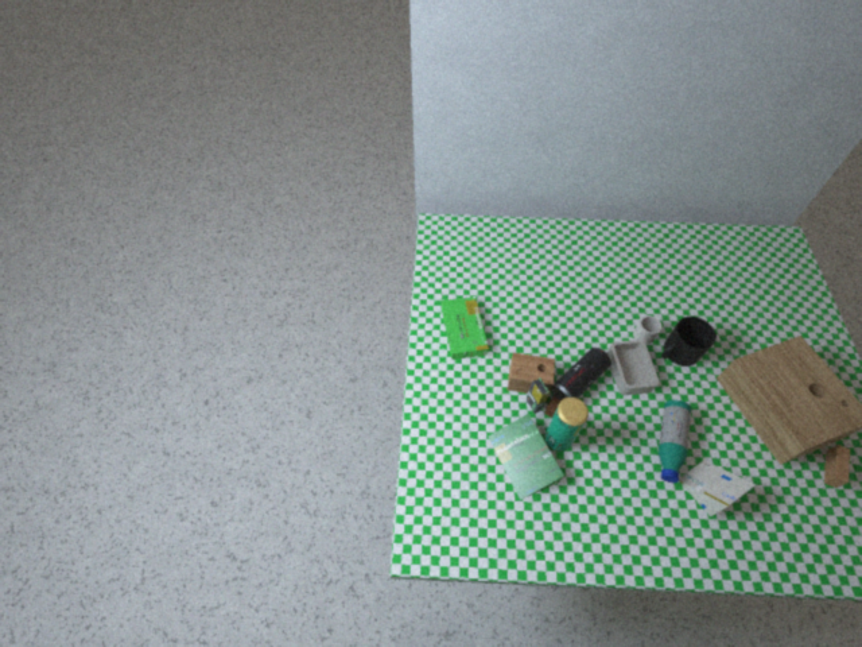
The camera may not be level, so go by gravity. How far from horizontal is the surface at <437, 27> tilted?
90°.

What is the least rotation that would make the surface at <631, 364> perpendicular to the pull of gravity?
0°.

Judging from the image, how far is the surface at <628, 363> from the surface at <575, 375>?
147 mm.

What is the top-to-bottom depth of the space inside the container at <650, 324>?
41 mm.

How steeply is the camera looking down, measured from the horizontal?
57°.

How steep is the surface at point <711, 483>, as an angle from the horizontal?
41°.

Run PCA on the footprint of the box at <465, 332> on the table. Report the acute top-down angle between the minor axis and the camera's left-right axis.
9°.

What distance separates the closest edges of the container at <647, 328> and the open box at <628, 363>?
19 mm.

